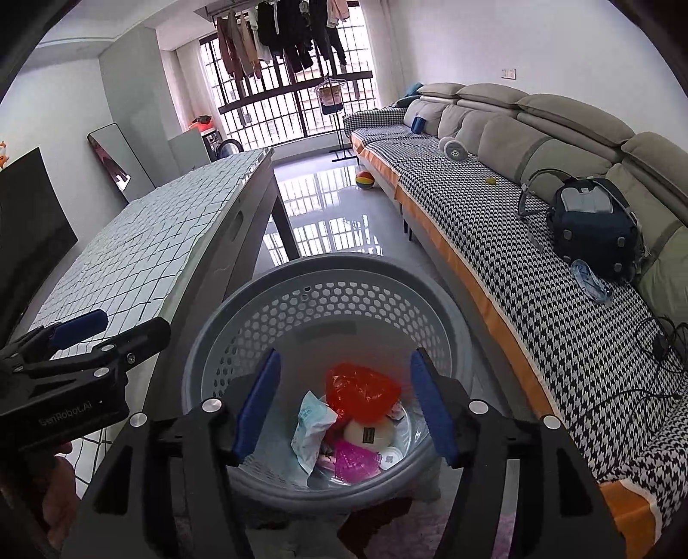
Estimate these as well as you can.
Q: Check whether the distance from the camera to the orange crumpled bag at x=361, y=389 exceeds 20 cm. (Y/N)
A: Y
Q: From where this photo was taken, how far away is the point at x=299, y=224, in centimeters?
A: about 193.4 cm
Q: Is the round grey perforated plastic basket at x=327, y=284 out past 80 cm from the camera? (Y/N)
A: N
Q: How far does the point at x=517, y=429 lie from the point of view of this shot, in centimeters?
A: about 6.2 cm
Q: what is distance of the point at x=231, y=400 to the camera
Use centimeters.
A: about 7.8 cm
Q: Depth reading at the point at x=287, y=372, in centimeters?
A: about 36.6 cm
